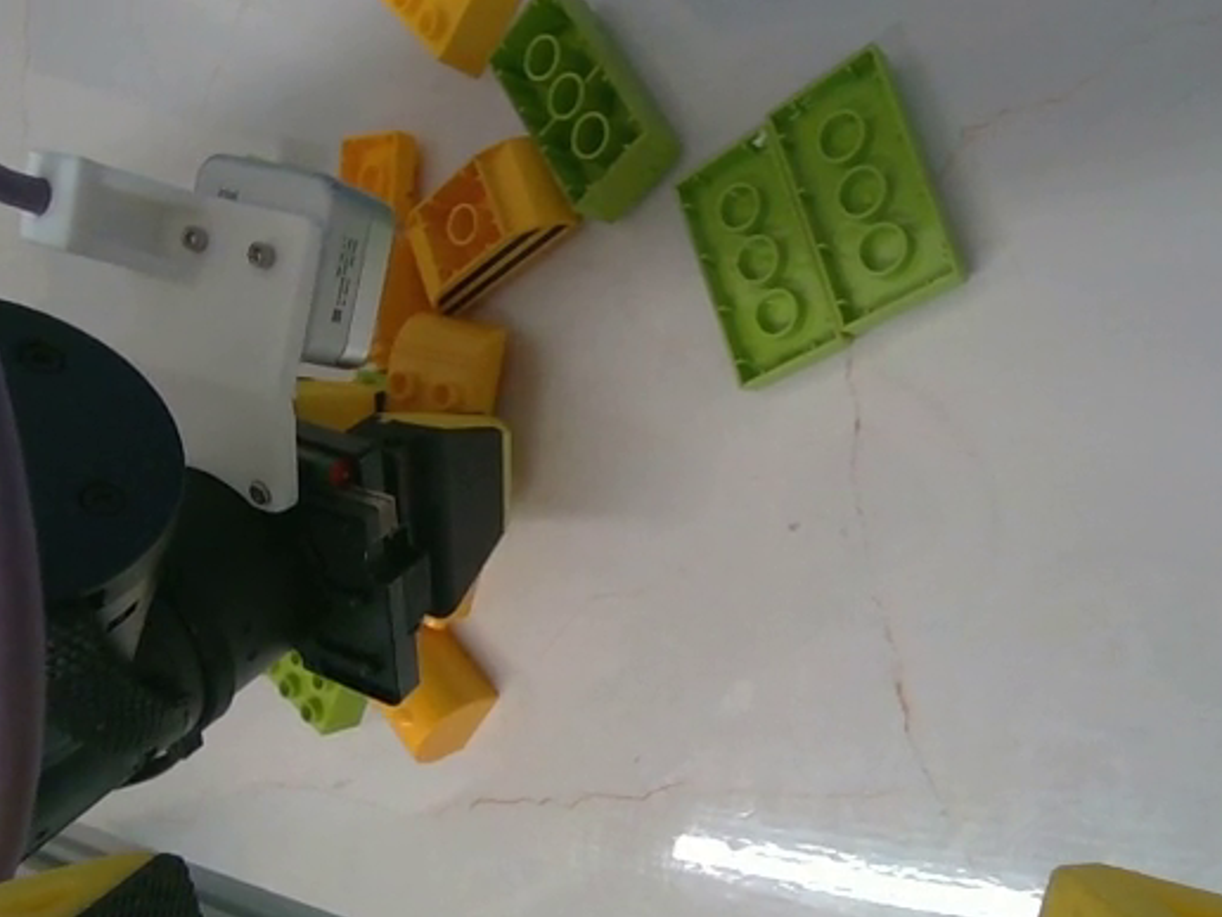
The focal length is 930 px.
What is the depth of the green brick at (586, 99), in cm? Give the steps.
Real span ≈ 3.6 cm
Edges: (532, 134), (634, 69)
Span in the image = √((634 - 532)² + (134 - 69)²) = 121 px
Distance from the camera = focal length · real span / span in the image = 930 · 3.6 / 121 = 27.7 cm
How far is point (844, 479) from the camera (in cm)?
25.6
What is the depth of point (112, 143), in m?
0.47
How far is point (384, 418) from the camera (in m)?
0.27
